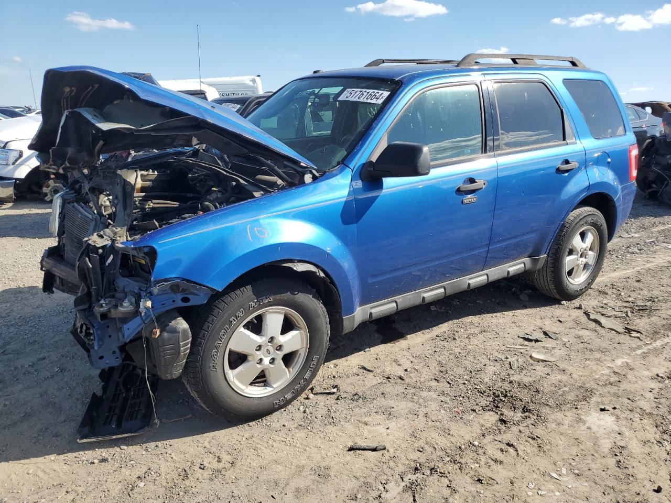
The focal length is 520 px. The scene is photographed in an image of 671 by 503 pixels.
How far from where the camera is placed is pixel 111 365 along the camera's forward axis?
2.72 metres

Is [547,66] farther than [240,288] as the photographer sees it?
Yes

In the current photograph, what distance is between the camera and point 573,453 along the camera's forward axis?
9.29 feet

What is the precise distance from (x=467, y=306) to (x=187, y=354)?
2.86 meters

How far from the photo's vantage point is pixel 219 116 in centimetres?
300

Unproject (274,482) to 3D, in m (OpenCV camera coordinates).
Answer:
(-0.31, 1.18, 2.63)

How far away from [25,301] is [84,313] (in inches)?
96.7

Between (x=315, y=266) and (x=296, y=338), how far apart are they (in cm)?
46

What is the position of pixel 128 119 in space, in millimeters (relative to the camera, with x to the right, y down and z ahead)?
(-1218, -777, 3045)

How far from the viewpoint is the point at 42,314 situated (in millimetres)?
4480

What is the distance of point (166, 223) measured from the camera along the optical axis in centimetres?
312

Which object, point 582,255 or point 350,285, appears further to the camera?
point 582,255

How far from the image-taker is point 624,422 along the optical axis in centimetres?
310

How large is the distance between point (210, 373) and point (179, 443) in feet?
1.55

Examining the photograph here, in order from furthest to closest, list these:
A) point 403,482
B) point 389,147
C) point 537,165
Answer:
point 537,165 > point 389,147 > point 403,482

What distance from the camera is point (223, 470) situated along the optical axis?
2.72 m

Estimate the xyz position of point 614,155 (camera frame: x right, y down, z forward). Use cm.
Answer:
(251, -86, 464)

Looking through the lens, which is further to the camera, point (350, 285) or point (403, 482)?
point (350, 285)

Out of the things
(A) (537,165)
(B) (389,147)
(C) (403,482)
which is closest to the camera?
(C) (403,482)

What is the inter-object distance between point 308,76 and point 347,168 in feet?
5.25

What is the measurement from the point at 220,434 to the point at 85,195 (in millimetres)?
1986

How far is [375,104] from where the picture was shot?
3.50m

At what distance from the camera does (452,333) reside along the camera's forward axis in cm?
426
